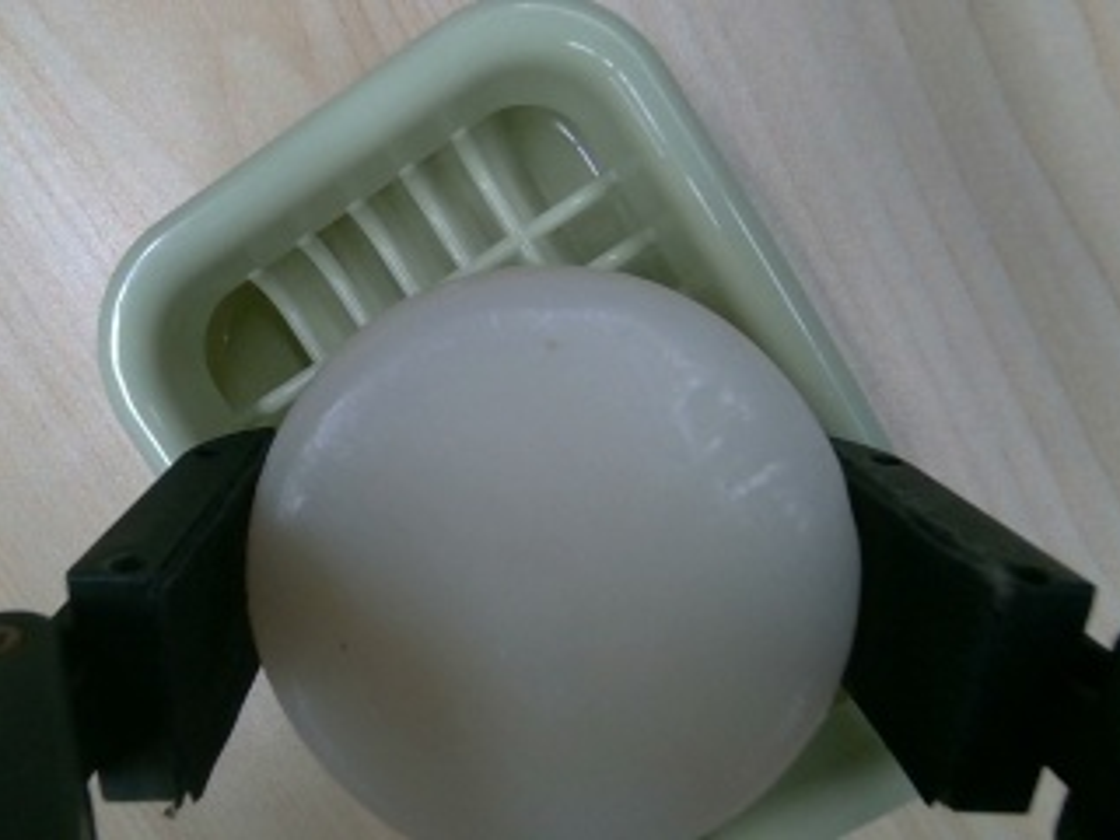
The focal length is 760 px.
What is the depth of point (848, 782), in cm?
10.5
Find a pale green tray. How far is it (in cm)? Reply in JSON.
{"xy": [512, 152], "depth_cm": 10.7}
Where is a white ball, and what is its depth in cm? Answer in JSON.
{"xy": [554, 561], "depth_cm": 7.0}
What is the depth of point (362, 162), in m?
0.10
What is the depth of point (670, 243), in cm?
9.6
